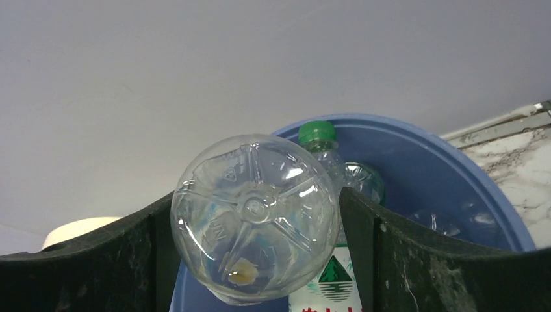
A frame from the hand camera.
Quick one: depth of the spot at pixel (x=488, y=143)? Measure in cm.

Around 44.0 centimeters.

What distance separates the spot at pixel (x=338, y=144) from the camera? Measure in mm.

The depth is 255 millimeters.

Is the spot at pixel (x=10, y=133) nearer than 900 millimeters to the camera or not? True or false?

true

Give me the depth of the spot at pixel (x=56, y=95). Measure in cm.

37.1 centimeters.

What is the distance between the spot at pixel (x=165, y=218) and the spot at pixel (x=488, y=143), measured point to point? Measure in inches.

Somewhere around 19.8 inches.

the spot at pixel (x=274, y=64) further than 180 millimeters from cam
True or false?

true

